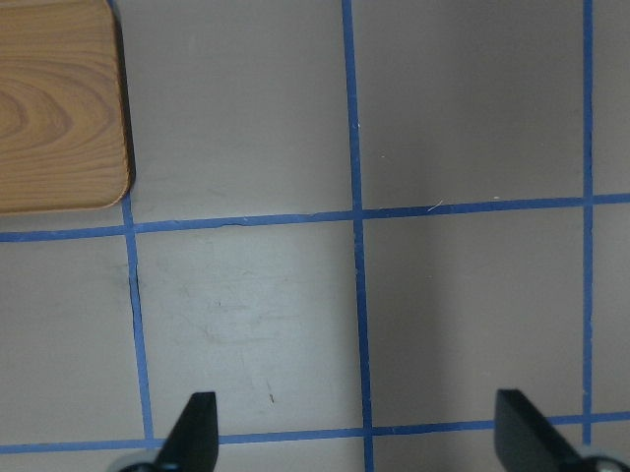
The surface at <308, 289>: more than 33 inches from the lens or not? nope
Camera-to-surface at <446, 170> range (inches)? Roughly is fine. 19 inches
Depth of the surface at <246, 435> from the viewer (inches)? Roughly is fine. 20 inches
